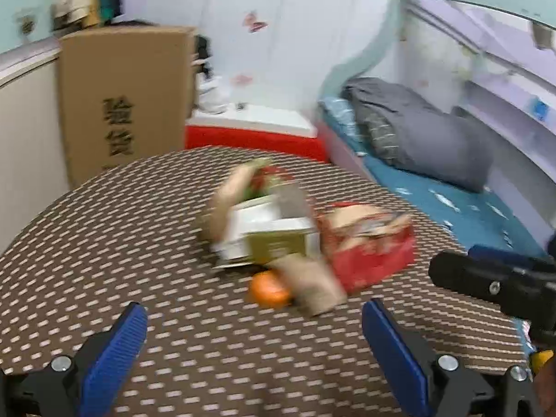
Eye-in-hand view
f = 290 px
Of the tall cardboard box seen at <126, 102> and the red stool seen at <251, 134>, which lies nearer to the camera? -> The tall cardboard box.
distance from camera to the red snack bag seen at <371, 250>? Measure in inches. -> About 9.3 inches.
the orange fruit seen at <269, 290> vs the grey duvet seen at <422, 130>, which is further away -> The grey duvet.
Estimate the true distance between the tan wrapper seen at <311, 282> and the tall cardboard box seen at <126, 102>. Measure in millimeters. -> About 873 millimeters.
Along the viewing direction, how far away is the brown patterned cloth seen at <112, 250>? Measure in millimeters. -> About 221 millimeters.
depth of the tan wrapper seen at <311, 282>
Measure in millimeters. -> About 198 millimeters.
